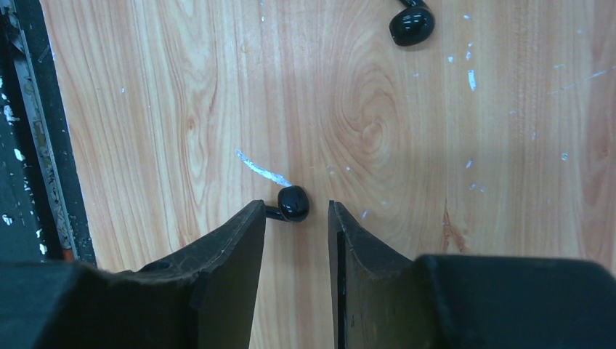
1. depth of the black strip @ 29,145
No need to be exact. Spell it out.
Eighteen centimetres
2. What's the range from the camera to the spot at pixel 39,175? No need to be exact. Spell it out.
Eighteen centimetres
3. Give me the range from the camera to the black earbud @ 293,203. No need to be exact. Spell it out.
Fifteen centimetres
4. Which is closer: the spot at pixel 221,288, the spot at pixel 564,81?
The spot at pixel 221,288
5. how far away is the spot at pixel 69,235 from the camera in this shot
No need to be exact. Spell it out.
Nineteen centimetres
6. Estimate depth: the spot at pixel 290,65. No need to be exact. Spell it out.
Fifteen centimetres
7. Along the viewing direction, how far away is the spot at pixel 119,19? No need to be exact. Spell it out.
Sixteen centimetres
